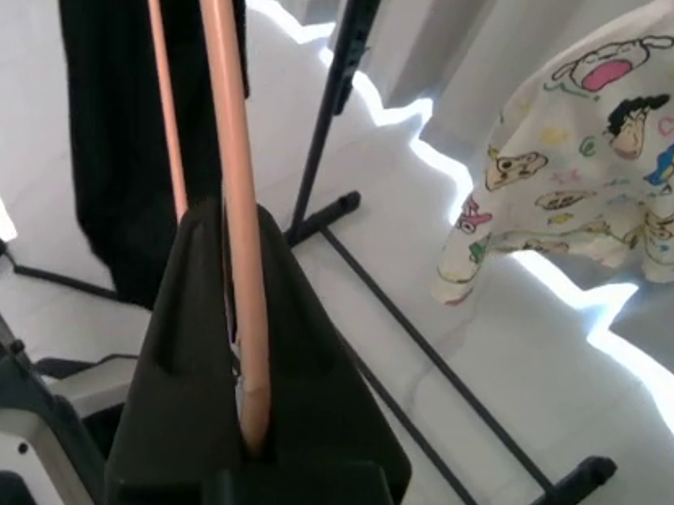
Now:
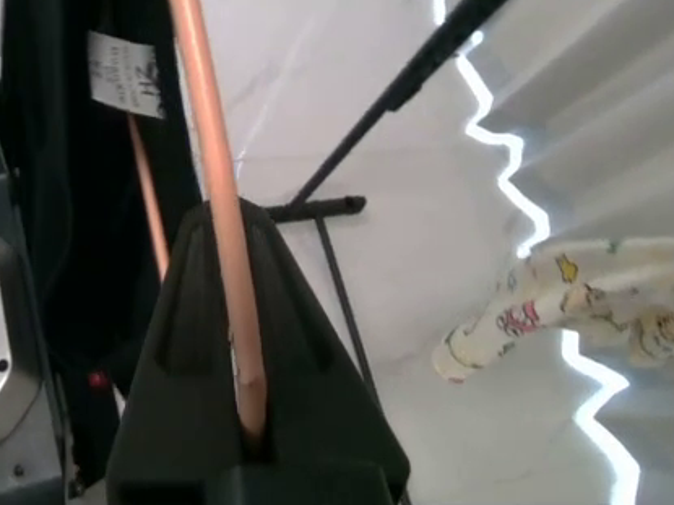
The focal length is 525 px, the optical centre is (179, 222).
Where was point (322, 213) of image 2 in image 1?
[324, 222]
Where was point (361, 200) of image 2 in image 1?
[354, 196]
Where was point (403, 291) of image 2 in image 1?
[432, 261]
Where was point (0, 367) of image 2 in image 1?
out of view
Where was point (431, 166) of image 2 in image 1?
[404, 135]
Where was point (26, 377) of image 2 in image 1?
out of view
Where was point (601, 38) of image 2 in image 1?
out of view
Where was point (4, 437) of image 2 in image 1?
out of view
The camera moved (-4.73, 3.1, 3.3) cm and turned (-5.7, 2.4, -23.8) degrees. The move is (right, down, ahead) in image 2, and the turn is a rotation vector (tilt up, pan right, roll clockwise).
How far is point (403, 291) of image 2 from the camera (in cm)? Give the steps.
Match in image 1: (432, 261)
Lens distortion: small
With the camera's turn undone = (432, 261) rotated by (5.7, -2.4, 23.8) degrees = (378, 301)
Disparity in x = 378 - 403 = -25 px
Pixels from centre = 378 - 179 = 199 px
Depth = (focal length · move right - pixels from centre · move ahead) / disparity = (525 · (-4.73) - 199 · 3.3) / (-25) = (-2483.25 - 656.7) / (-25) = -3139.95 / (-25) = 125.6 cm
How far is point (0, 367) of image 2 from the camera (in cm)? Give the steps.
Match in image 1: out of view, so can't triangulate
Estimated depth ≈ 31.3 cm
